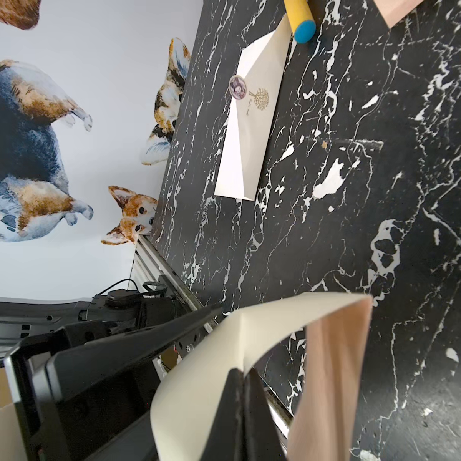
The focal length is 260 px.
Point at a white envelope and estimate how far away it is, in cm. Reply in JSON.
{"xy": [260, 68], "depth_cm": 32.0}
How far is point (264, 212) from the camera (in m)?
0.34
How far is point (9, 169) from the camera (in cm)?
52.9
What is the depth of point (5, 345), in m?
0.31
